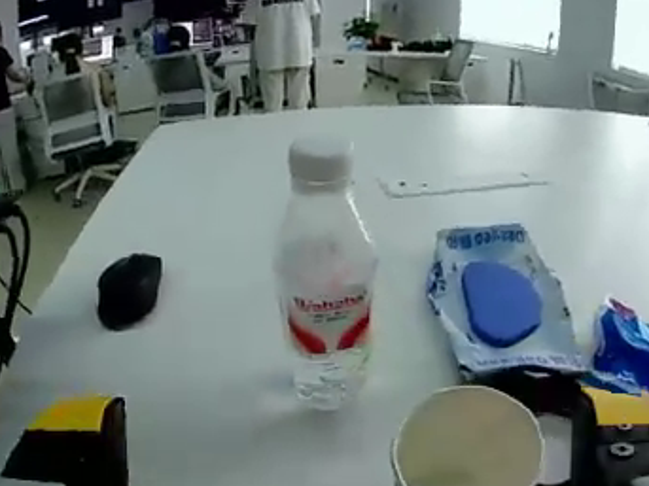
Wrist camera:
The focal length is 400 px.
* **point x=69, y=59 depth beyond point x=195, y=150:** 1291 millimeters
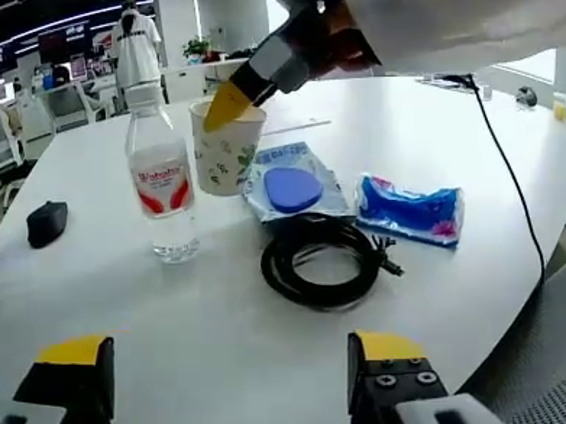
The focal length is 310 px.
* **point x=207, y=5 depth beyond point x=465, y=280:** 5313 millimeters
